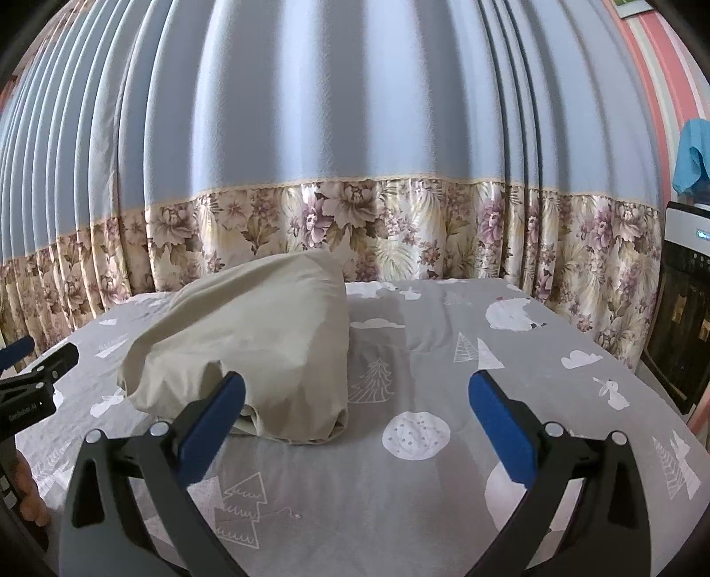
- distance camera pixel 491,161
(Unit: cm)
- 54.8cm
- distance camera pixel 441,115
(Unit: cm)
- 53.8cm
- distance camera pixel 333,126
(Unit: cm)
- 56.4cm
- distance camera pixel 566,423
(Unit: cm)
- 17.5cm
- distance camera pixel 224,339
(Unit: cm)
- 21.8cm
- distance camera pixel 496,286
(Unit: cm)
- 56.0cm
